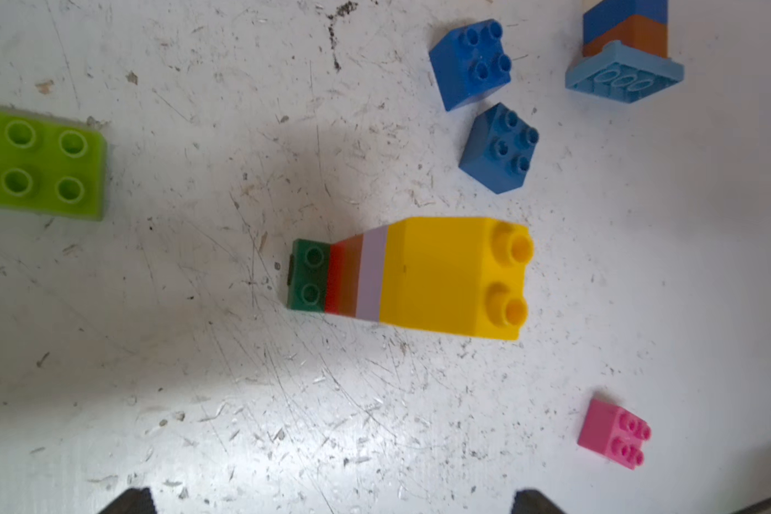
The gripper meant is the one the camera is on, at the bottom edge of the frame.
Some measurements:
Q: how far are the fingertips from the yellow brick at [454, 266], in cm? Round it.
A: 7 cm
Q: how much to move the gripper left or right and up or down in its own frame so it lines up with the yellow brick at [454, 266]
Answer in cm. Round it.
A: right by 3 cm, up by 5 cm
